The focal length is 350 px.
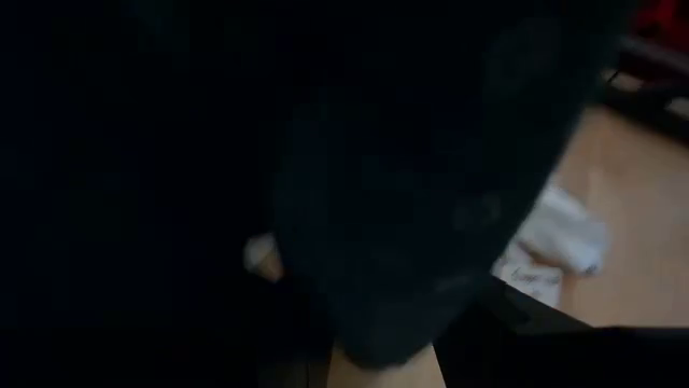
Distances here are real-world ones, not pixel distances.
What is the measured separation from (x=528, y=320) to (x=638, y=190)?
0.48 metres

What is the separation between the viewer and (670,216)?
0.39 metres

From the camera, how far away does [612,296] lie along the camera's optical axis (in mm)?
284

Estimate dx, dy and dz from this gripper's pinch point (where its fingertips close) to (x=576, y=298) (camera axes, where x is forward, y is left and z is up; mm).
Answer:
(165, -172, -61)

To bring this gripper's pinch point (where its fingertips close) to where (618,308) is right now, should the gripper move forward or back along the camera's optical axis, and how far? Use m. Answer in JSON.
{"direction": "forward", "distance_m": 0.167}

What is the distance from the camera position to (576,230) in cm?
27.8

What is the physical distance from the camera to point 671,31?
1.63 m

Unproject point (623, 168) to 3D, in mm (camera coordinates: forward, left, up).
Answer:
(441, -354, 36)

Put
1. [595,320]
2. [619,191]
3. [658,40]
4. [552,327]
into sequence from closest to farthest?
[552,327], [595,320], [619,191], [658,40]

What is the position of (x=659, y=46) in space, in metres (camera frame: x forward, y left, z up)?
(1.694, -1.531, 0.734)

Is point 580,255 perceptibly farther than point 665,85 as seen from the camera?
No

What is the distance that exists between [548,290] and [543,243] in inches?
1.42

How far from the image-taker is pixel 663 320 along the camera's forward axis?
0.917ft

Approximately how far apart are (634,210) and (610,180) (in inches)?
1.89

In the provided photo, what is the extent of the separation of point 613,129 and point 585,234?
327 mm

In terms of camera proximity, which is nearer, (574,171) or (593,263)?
(593,263)

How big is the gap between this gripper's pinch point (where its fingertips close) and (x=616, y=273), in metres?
0.30

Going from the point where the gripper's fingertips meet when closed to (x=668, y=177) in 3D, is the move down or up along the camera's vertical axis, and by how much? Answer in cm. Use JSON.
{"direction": "up", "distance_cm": 4.5}

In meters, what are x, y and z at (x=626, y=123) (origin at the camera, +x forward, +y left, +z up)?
(0.534, -0.432, 0.113)

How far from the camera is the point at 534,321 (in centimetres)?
6.2

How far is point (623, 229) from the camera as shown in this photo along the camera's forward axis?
352mm

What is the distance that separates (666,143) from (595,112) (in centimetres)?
11.0

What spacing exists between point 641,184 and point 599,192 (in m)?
0.09

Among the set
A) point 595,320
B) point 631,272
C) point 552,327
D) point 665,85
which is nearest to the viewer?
point 552,327

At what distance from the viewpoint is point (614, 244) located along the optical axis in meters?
0.33

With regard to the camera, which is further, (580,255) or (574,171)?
(574,171)

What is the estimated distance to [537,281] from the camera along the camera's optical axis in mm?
261
